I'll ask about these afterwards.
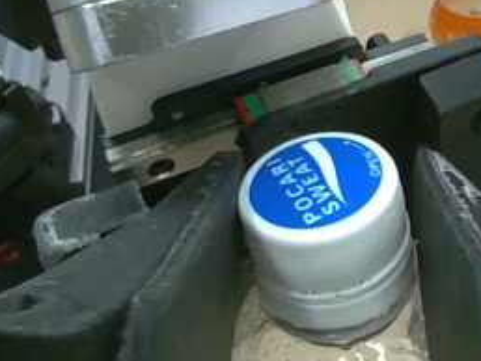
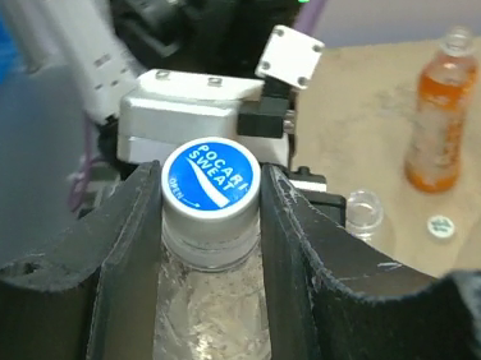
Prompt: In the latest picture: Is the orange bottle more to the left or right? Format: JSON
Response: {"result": "right"}

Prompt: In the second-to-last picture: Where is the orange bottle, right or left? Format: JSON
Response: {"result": "right"}

